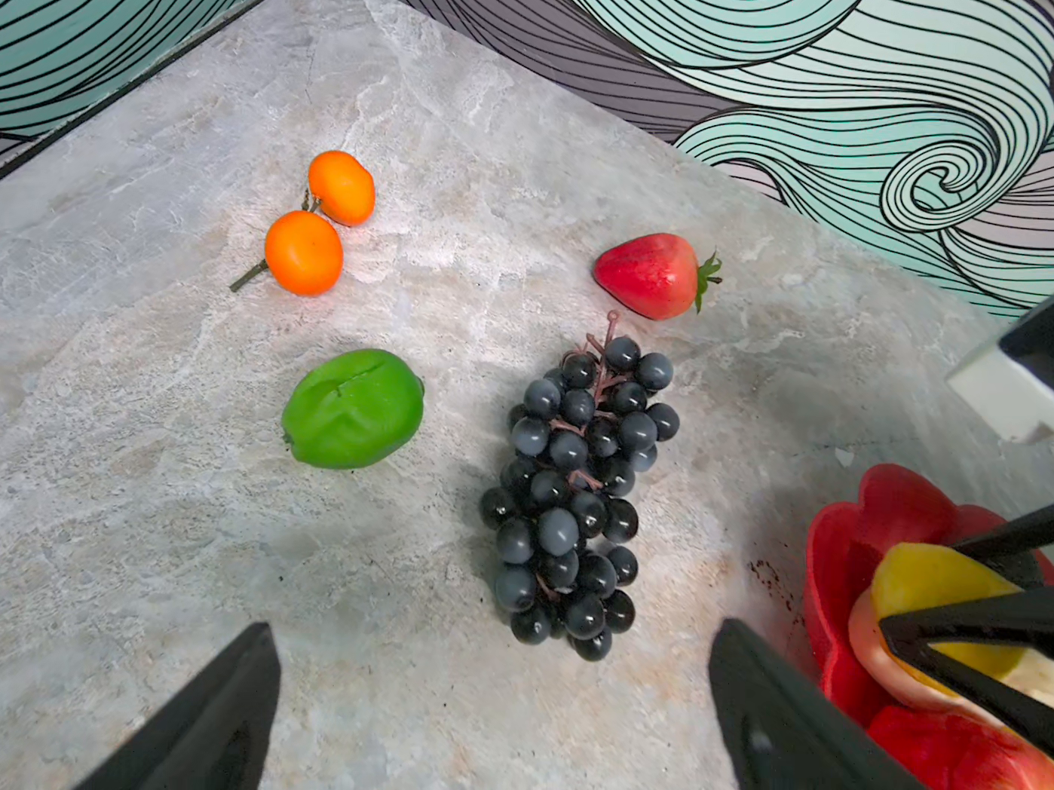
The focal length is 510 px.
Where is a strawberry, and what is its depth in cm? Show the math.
Location: (651, 275)
Endpoints: (609, 250), (701, 296)
Span in the image = √((701 − 609)² + (296 − 250)²) = 103 px
Actual span ≈ 7.2 cm
Depth = focal length × actual span ÷ span in the image = 510 × 7.2 ÷ 103 = 35.7 cm
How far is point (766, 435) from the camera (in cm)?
35.8
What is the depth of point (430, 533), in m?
0.250
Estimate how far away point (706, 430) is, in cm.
34.3
